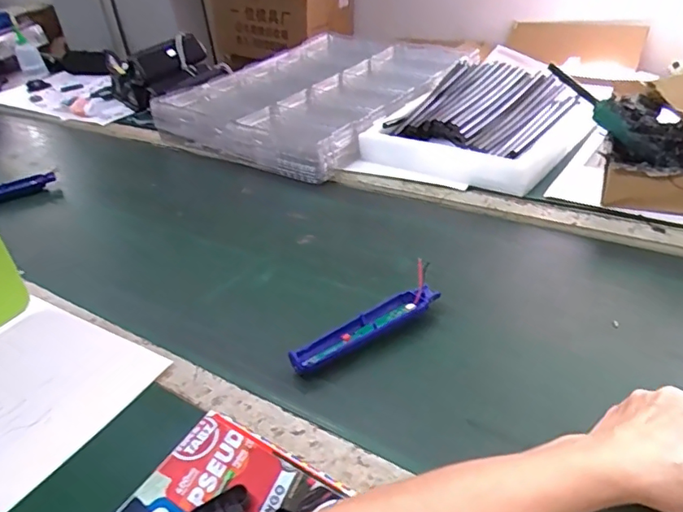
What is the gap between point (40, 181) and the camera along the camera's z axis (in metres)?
1.00

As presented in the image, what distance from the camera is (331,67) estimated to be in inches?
54.61

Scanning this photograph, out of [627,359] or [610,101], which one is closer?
[627,359]

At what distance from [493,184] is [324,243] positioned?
259 millimetres

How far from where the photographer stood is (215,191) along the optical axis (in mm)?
834

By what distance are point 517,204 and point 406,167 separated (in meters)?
0.20

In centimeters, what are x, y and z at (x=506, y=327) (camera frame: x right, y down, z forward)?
(16.0, 6.9, 52.5)

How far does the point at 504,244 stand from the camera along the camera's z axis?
666mm

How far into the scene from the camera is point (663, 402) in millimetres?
369

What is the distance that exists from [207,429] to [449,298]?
0.907ft

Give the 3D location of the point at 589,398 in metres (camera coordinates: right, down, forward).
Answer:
(0.215, 0.123, 0.469)

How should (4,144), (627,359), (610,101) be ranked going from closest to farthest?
(627,359) < (610,101) < (4,144)

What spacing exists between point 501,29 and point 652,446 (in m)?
2.68

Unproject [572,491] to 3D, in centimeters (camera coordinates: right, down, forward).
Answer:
(12.2, 12.4, 28.7)

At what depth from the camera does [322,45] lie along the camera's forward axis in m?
1.36

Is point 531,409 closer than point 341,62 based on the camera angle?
Yes

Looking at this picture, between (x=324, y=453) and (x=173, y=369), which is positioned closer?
(x=324, y=453)

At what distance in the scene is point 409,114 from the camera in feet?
3.05

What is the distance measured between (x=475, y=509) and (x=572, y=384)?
256 millimetres

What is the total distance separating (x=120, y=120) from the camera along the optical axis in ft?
4.13

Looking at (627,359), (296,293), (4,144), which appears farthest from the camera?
(4,144)

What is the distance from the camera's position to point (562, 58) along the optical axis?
2.22m

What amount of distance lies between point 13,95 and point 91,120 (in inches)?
23.62
